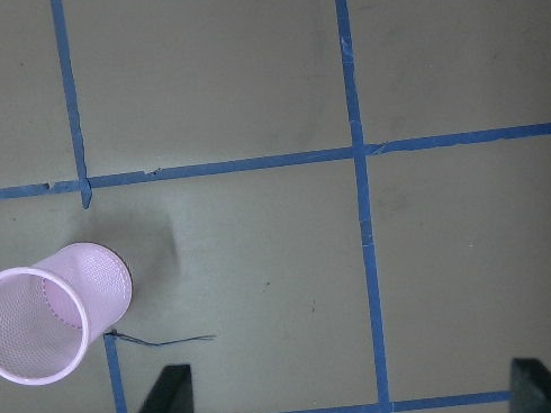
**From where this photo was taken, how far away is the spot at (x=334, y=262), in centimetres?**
47.6 centimetres

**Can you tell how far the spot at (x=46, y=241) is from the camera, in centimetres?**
49.6 centimetres

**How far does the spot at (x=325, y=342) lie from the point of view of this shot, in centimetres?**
48.9 centimetres

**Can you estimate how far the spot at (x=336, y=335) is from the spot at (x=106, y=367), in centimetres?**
22.0 centimetres

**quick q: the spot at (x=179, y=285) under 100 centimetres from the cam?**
yep

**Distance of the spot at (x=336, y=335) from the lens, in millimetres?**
487 millimetres

